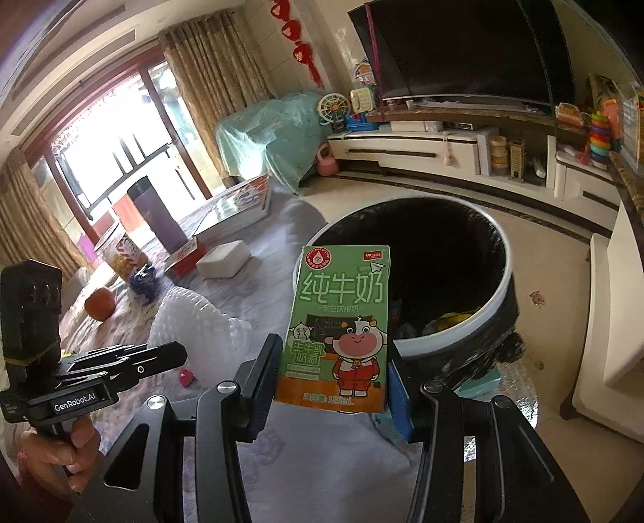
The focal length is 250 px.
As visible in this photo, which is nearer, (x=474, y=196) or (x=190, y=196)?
(x=474, y=196)

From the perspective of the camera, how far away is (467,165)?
1001mm

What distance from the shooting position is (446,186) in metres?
1.196

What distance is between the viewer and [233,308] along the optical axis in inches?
10.41

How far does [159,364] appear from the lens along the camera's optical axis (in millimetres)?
135

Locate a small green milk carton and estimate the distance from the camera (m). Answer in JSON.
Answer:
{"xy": [340, 322], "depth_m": 0.109}

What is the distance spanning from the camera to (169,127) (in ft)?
5.808

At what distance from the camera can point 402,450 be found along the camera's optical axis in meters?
0.189

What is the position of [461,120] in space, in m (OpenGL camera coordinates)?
(0.643, 0.749, -0.883)

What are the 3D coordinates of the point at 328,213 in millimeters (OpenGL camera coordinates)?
(10, 366, -1413)

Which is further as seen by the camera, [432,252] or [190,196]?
[190,196]

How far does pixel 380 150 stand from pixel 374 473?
1.595 m

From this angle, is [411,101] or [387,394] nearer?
[387,394]

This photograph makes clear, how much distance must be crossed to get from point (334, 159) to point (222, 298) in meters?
1.762

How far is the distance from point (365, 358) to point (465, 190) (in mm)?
1338

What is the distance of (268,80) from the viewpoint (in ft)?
6.592

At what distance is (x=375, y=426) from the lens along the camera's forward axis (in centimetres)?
18.2

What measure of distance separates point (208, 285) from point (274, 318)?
159 mm
